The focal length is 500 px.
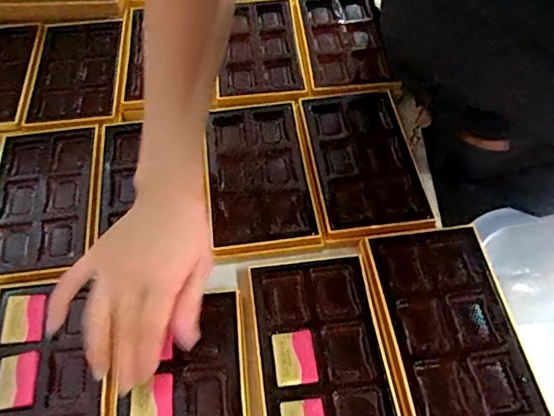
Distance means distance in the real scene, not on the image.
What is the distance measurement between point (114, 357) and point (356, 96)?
14.26 inches

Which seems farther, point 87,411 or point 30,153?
point 30,153

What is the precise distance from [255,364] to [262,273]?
0.076m

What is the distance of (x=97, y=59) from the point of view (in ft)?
1.902

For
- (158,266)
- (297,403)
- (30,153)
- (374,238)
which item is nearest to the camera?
(158,266)

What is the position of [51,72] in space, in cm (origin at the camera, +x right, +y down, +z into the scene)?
(-27.0, -16.1, 56.8)

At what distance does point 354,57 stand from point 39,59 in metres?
0.378

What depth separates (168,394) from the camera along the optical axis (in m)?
0.395

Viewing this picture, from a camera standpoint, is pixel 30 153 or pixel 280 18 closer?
pixel 30 153

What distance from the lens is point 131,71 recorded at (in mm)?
565

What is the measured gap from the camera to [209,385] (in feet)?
1.319

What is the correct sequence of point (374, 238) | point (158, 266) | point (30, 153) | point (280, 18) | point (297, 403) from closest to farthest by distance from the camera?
point (158, 266), point (297, 403), point (374, 238), point (30, 153), point (280, 18)

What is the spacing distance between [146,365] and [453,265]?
272 mm

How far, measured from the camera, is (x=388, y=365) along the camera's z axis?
16.30 inches

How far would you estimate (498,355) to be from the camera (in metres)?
0.421

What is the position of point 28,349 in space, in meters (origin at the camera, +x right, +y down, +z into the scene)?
(-0.202, 0.113, 0.408)

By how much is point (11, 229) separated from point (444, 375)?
401mm

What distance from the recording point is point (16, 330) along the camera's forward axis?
41.3cm

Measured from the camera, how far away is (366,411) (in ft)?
1.299

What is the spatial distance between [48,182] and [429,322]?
0.378 meters

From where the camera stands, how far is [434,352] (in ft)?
1.385

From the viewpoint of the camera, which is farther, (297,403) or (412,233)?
(412,233)

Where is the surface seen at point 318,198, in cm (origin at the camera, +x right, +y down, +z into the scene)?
(3.9, -1.1, 48.8)
